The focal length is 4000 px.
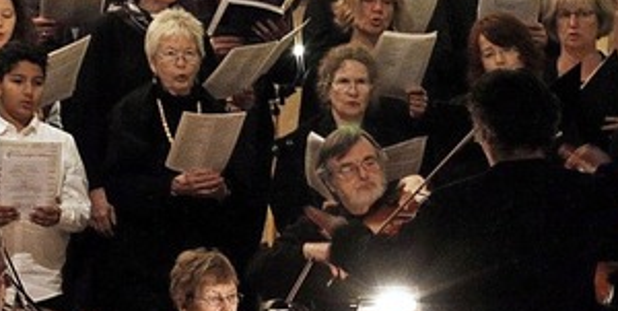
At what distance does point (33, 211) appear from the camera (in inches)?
510

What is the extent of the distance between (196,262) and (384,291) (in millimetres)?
2888

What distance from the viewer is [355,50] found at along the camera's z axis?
13.6m

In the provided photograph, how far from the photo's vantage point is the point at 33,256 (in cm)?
1303

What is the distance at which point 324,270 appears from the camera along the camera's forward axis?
12.4 meters

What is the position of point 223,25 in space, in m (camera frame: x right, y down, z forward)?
(-0.30, -0.46, 14.24)

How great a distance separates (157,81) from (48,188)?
2.60 ft

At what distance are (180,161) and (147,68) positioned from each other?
0.86 m

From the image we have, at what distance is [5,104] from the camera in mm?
13120

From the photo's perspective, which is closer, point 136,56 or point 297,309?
point 297,309

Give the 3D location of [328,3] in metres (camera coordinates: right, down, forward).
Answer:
(0.07, -0.56, 14.67)

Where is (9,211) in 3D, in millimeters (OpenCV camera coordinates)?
(-956, 177, 12744)

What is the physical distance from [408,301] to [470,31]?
17.4 ft

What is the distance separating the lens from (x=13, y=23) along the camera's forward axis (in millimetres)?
13649

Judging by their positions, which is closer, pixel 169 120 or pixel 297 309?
pixel 297 309

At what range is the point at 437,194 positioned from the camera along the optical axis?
8.75 meters

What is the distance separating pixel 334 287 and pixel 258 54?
1.36 meters

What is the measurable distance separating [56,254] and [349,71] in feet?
3.95

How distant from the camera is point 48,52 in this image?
13488 mm

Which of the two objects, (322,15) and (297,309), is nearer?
(297,309)

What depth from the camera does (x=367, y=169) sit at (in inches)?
478
